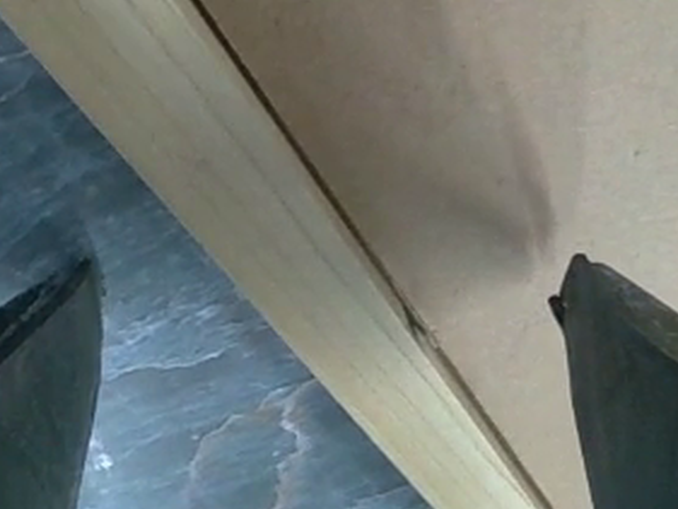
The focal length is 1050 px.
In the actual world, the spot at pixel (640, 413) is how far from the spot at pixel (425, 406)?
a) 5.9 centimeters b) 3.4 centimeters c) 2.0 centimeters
a)
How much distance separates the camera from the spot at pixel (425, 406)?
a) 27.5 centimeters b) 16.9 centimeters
b)
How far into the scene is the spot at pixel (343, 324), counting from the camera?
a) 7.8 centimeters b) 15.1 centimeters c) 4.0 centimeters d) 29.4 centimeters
b)
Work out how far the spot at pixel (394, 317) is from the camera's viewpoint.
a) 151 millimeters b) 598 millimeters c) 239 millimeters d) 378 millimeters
a)
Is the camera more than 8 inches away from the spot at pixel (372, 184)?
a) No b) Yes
a)
